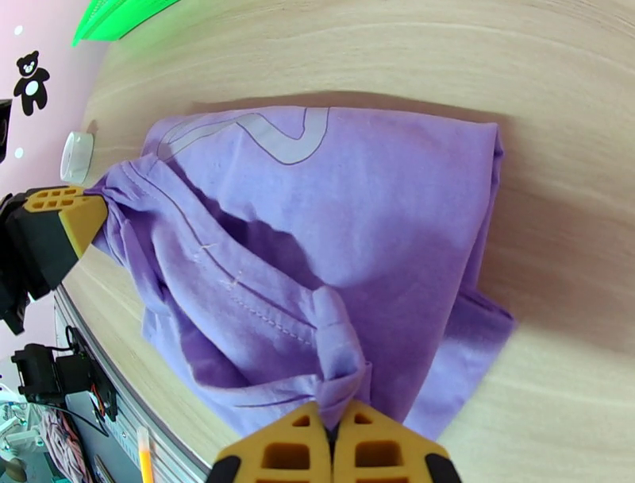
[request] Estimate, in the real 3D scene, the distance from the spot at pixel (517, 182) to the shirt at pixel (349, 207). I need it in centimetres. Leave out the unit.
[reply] 8.3
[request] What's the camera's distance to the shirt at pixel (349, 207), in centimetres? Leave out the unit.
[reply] 12.9
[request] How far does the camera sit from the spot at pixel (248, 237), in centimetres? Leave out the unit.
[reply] 15.3
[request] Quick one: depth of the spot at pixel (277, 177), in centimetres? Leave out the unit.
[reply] 14.7
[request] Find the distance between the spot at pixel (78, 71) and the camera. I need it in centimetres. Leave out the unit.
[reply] 46.2
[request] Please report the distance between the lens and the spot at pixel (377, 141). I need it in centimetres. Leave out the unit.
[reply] 12.8
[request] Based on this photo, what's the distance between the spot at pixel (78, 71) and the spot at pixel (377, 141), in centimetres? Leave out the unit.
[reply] 73.4
